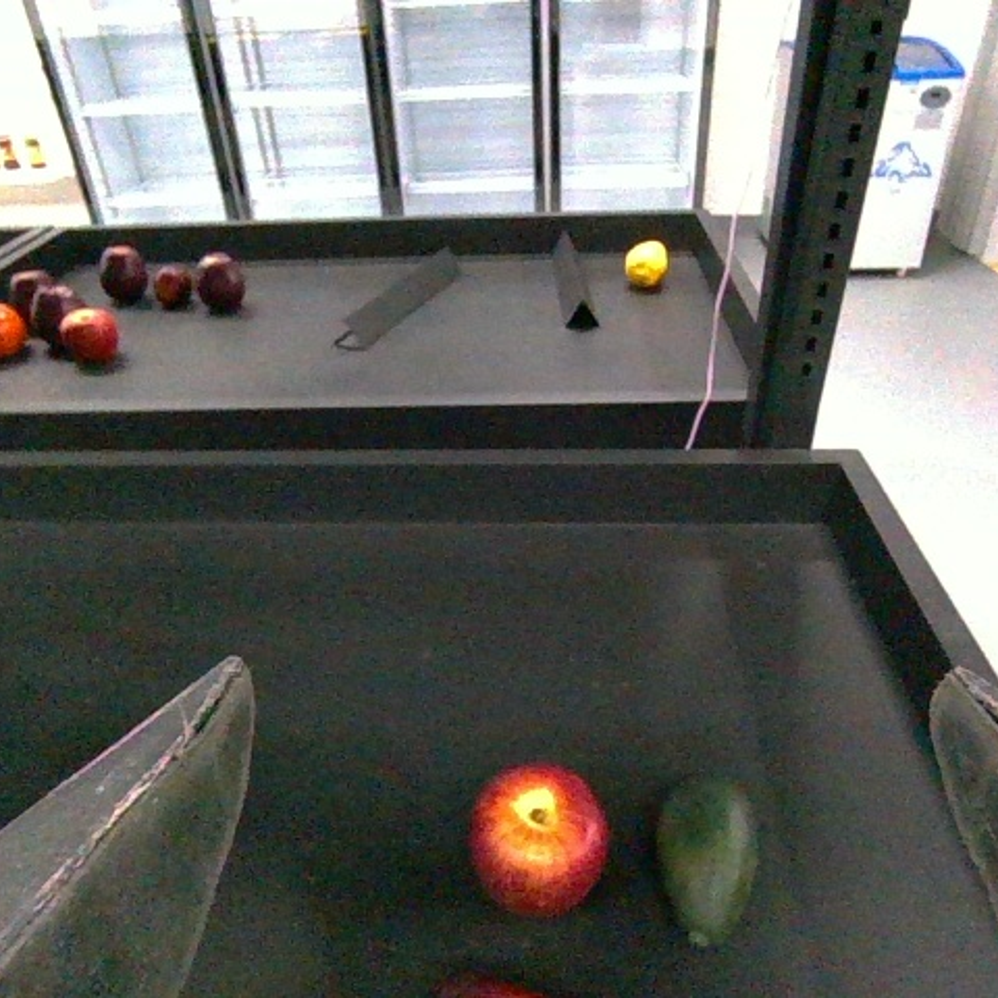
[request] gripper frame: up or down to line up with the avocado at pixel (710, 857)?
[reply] Down.
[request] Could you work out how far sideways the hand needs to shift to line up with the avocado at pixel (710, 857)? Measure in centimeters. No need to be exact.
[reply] 10 centimeters to the right.
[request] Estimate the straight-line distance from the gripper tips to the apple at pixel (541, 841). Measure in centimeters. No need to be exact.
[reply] Roughly 39 centimeters.
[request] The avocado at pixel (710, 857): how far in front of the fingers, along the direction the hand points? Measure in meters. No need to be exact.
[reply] Roughly 0.23 meters.
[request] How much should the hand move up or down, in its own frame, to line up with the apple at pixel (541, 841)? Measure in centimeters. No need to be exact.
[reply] 32 centimeters down.
